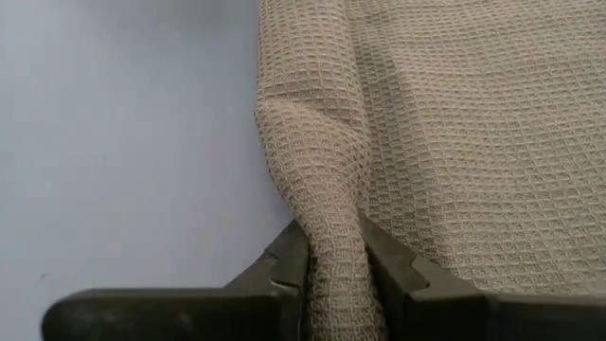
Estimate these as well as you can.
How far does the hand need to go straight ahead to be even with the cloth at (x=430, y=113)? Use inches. 1.5
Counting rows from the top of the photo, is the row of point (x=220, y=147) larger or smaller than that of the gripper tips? smaller
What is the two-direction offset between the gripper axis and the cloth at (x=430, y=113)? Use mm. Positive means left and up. -44, 33
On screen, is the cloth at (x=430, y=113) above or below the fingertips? above
